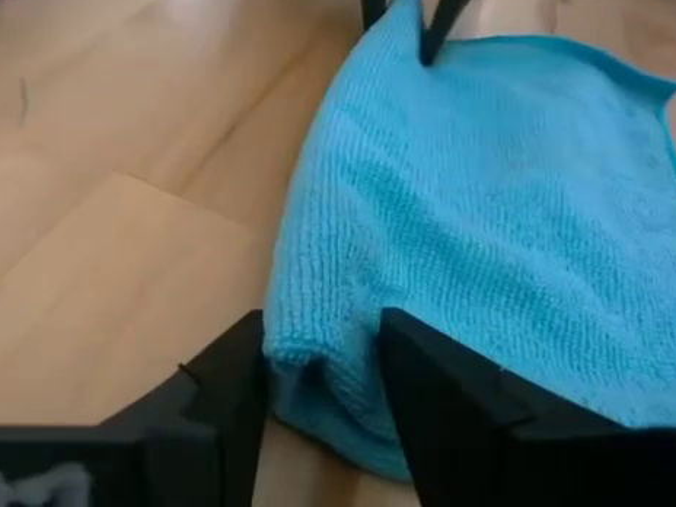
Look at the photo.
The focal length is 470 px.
* **gripper-frame up/down to the bright blue towel at 494,210:** 0.013 m up.
* **gripper advance to level with the bright blue towel at 494,210:** 0.054 m.
* **the bright blue towel at 494,210 left/right of gripper:** Right.
